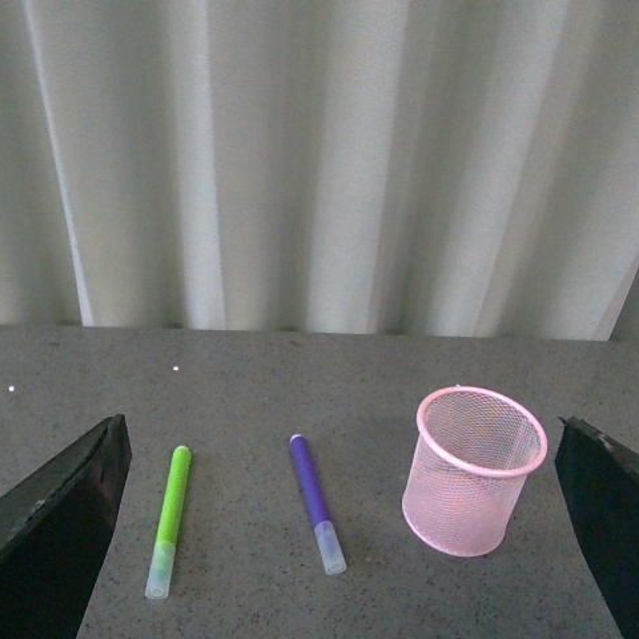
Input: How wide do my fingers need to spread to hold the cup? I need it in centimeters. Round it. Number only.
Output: 8
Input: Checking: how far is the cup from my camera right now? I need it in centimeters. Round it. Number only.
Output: 34
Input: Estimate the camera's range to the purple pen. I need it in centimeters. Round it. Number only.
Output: 42
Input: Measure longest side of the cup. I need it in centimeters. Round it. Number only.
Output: 12
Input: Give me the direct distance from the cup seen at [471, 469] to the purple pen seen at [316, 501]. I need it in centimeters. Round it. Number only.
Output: 13
